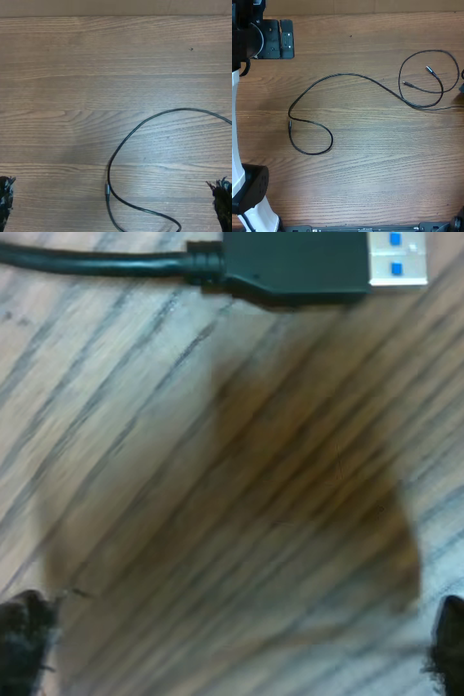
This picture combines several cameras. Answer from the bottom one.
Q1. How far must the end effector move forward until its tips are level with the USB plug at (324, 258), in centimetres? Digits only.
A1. 2.5

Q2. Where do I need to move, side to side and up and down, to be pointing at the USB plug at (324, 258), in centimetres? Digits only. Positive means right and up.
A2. (1.6, 7.4)

